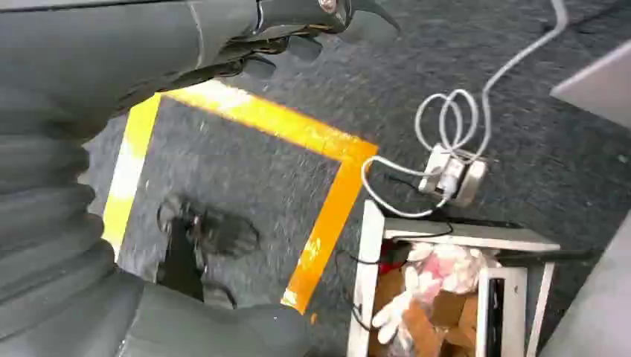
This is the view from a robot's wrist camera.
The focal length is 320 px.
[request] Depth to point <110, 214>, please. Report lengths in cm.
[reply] Looks like 74.8cm.
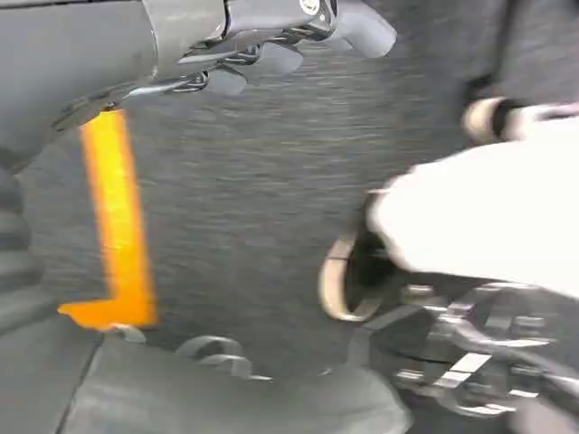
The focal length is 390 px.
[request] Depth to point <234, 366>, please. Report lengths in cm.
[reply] Looks like 79.3cm.
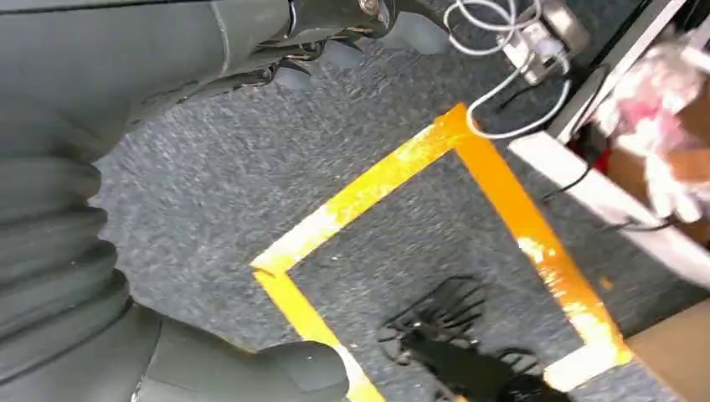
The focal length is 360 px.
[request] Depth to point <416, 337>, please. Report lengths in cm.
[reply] Looks like 70.9cm.
